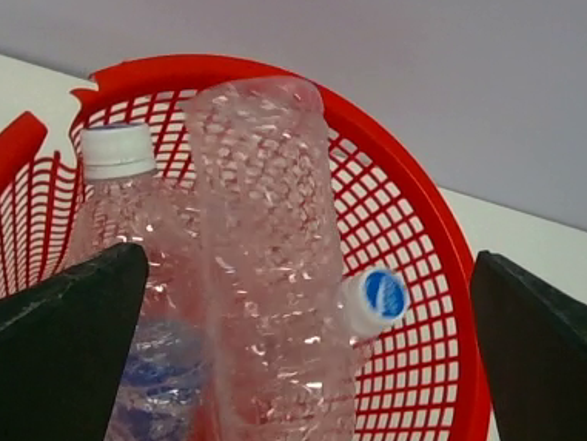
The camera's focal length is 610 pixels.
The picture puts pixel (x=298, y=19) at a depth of 0.44 meters.
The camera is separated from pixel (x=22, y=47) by 0.48 meters.
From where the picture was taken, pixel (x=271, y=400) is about 0.27 meters away.
